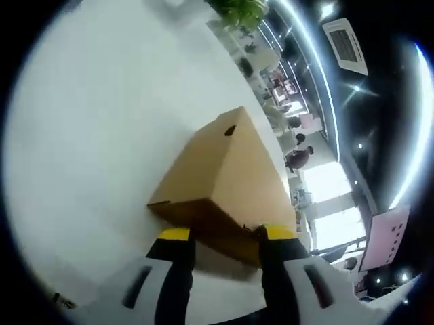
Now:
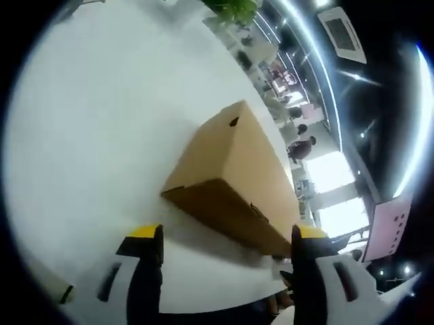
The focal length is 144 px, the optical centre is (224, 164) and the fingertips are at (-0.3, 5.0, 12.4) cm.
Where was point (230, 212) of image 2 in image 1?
[221, 230]
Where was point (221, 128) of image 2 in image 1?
[216, 136]
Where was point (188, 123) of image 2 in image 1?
[183, 128]
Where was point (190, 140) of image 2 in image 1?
[183, 148]
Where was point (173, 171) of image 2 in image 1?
[161, 183]
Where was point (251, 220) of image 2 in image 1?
[244, 238]
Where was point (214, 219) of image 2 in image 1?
[205, 235]
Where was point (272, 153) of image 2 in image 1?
[269, 162]
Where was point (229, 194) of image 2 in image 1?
[220, 214]
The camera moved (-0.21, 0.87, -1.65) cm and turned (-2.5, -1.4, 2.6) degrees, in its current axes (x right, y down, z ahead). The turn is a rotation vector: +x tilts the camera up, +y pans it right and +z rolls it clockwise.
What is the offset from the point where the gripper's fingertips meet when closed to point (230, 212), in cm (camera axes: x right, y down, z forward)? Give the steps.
Same point in image 1: (221, 230)
Lens distortion: too large to triangulate
Estimated depth ≈ 13.9 cm
Right of the camera ≈ 0.5 cm
Down from the camera ≈ 4.8 cm
From the fingertips = (right, down, depth) − fingertips = (0.5, 4.8, 13.9) − (-0.3, 5.0, 12.4) = (0.8, -0.2, 1.5) cm
Between the fingers? maybe
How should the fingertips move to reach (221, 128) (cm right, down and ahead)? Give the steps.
Same point in image 1: (216, 136)
Lens distortion: small
Corrected for the turn = (216, 136) rotated by (2.5, 1.4, -2.6) degrees = (218, 130)
Shift in x = 218 − 221 = -3 px, too small to triangulate
Estimated depth ≈ 16.0 cm
Right of the camera ≈ -0.4 cm
Down from the camera ≈ -4.2 cm
From the fingertips = (right, down, depth) − fingertips = (-0.4, -4.2, 16.0) − (-0.3, 5.0, 12.4) = (-0.1, -9.2, 3.6) cm
Between the fingers? no
